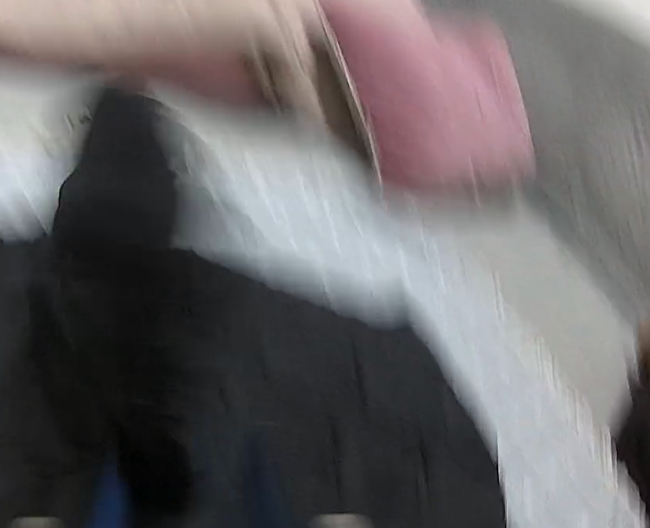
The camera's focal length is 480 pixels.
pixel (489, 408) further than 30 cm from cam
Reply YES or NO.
YES.
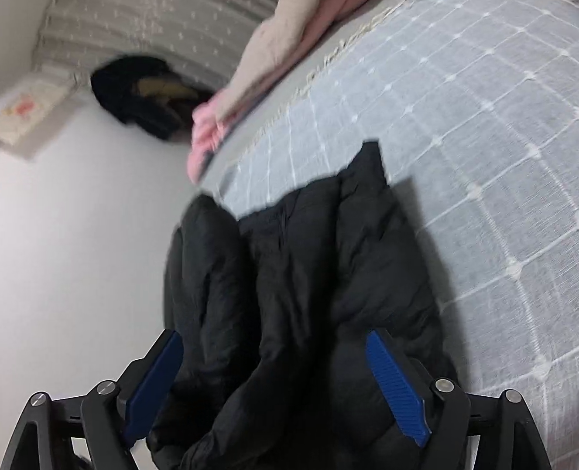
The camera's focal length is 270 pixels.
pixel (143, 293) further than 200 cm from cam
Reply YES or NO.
NO.
